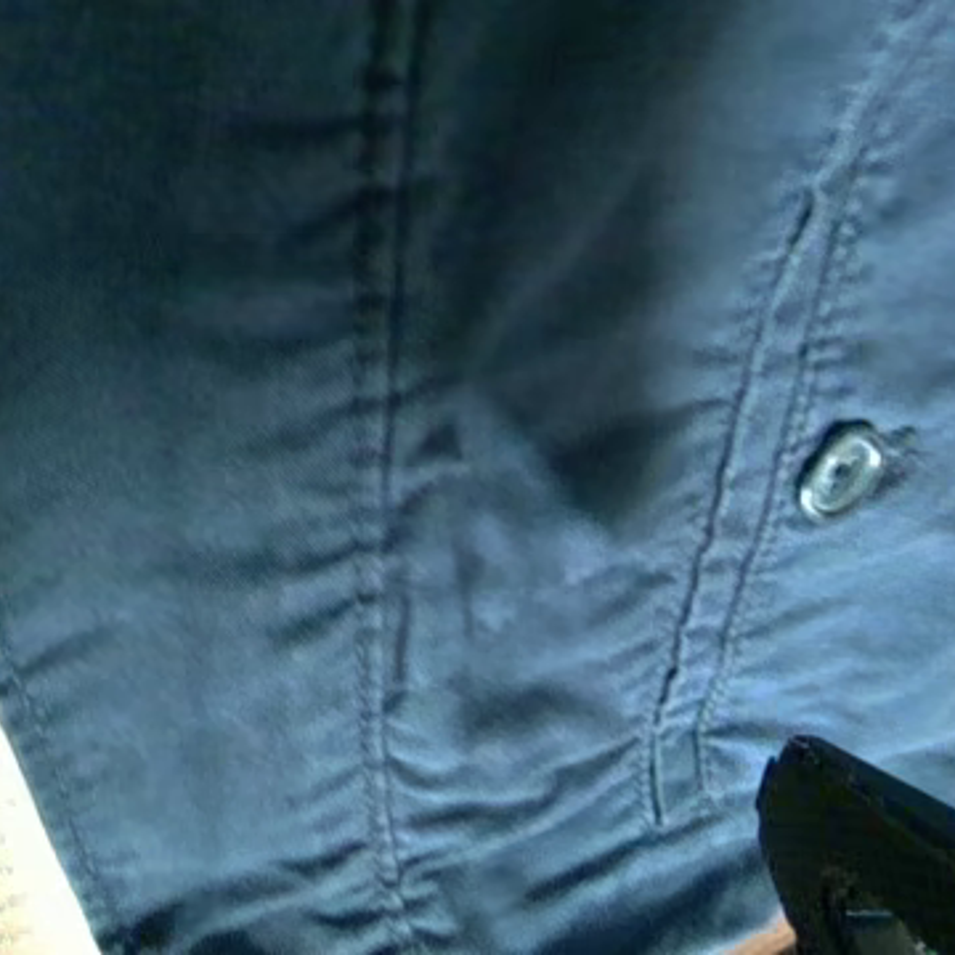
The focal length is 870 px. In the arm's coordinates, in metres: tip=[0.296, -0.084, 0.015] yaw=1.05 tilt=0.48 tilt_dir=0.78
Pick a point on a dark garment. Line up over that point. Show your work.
Dark garment: at (367, 317)
Spot straight below the gripper: (308, 709)
Error right in the image ≈ 0.009 m
Error up in the image ≈ 0.048 m
Image right, in the arm's axes = (cos(yaw), sin(yaw)) = (cos(1.05), sin(1.05)) = (0.498, 0.867)
Image up, in the arm's axes = (-sin(yaw), cos(yaw)) = (-0.867, 0.498)
Move = error right × image right + error up × image up = 0.009 × (0.498, 0.867) + 0.048 × (-0.867, 0.498) = (-0.037, 0.032) m
Target = tip + move = (0.296, -0.084) + (-0.037, 0.032) = (0.259, -0.052) m
Length of the move = √((-0.037)² + 0.032²) = 0.049 m
Lined up already (within 0.02 m)? 0.049 ≥ 0.02, so no
